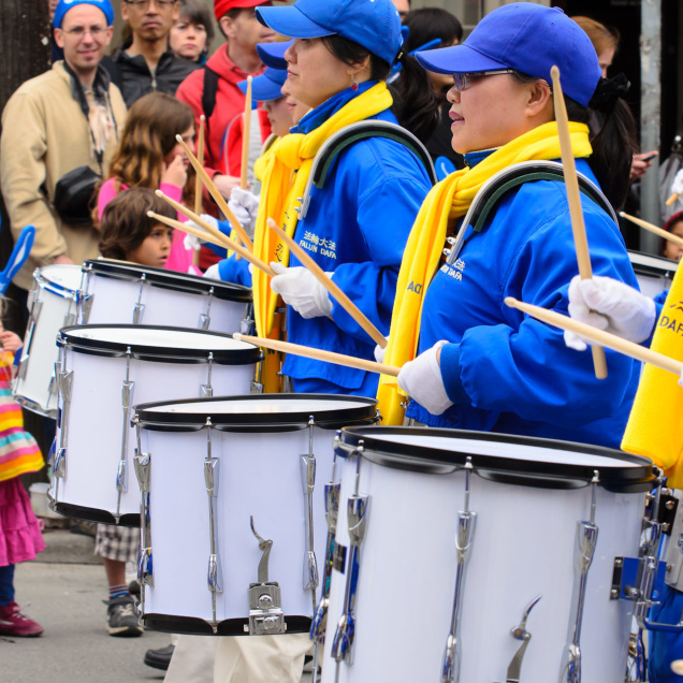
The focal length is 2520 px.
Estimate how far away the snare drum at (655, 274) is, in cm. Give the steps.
Edges: (630, 262), (677, 262)
Real span ≈ 16.1 cm
Apparent span = 677 − 630 = 47 px
Distance from the camera = focal length × real span / apparent span = 2520 × 16.1 / 47 = 863.2 cm
